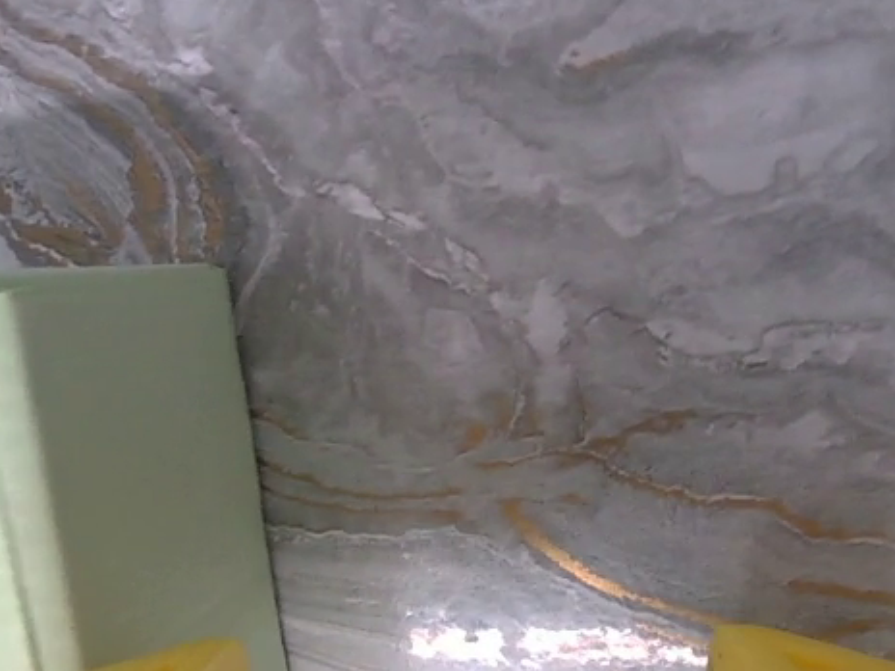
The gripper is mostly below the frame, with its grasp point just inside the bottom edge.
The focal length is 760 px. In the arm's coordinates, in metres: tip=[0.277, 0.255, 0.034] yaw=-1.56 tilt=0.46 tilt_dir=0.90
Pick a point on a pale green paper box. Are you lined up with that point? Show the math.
Pale green paper box: at (56, 502)
Going straight down, the gripper lands at: (523, 603)
Offset right in the image: about -0.039 m
Offset up in the image: about 0.025 m
Image right, in the arm's axes = (cos(yaw), sin(yaw)) = (cos(-1.56), sin(-1.56)) = (0.011, -1.000)
Image up, in the arm's axes = (-sin(yaw), cos(yaw)) = (1.000, 0.011)
Move = offset right * image right + offset up * image up = -0.039 * (0.011, -1.000) + 0.025 * (1.000, 0.011) = (0.025, 0.039) m
Goal = tip + move = (0.277, 0.255) + (0.025, 0.039) = (0.302, 0.294) m
Length of the move = sqrt(0.025^2 + 0.039^2) = 0.046 m
Lined up (within 0.02 m)? 0.046 >= 0.02, so no
